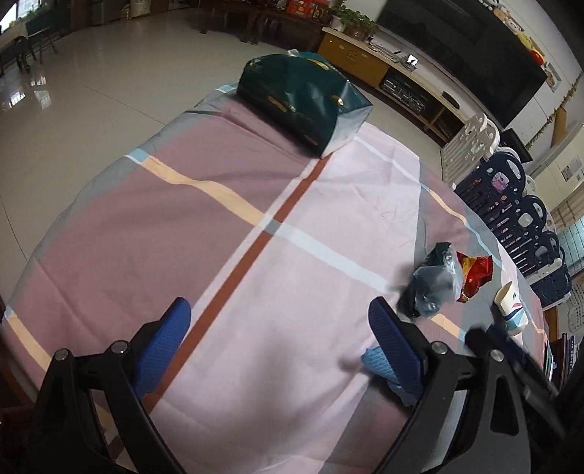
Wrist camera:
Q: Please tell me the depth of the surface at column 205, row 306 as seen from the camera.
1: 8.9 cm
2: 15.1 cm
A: 2
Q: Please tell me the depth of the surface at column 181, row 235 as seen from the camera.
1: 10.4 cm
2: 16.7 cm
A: 2
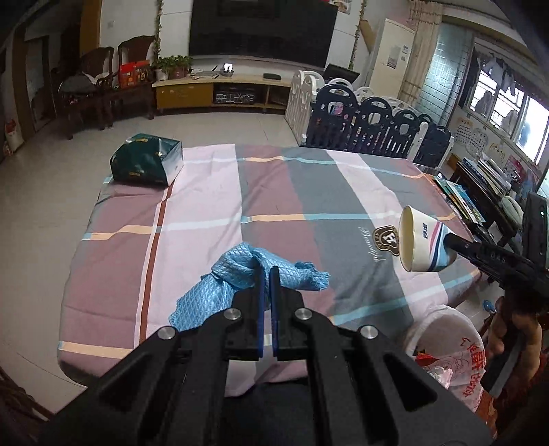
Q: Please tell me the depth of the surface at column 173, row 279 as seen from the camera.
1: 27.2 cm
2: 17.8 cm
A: 1
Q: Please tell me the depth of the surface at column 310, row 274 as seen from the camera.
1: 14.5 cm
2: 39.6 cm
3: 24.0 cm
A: 1
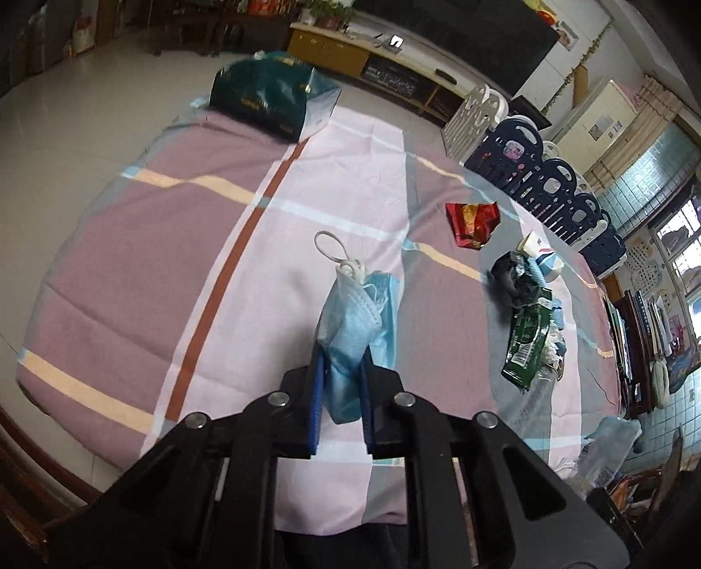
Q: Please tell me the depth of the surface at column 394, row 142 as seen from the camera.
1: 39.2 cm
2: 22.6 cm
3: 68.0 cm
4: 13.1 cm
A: 1
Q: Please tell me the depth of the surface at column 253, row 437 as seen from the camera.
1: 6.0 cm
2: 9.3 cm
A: 1
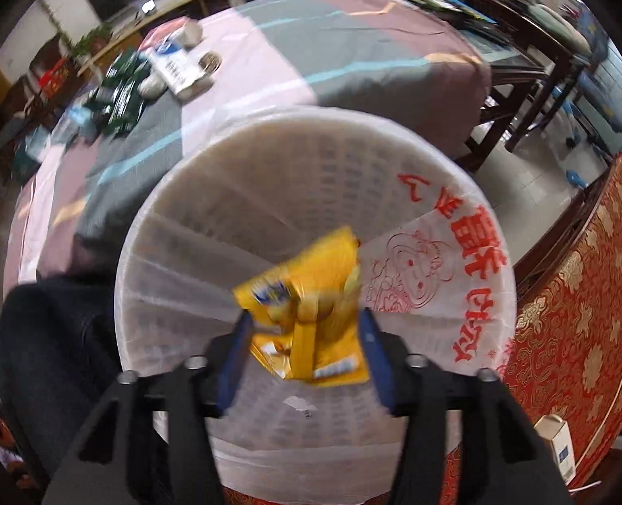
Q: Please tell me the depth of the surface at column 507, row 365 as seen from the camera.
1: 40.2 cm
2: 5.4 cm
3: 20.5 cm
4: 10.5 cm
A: 4
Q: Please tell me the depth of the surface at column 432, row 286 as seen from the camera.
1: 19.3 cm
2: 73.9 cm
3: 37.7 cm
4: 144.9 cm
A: 1
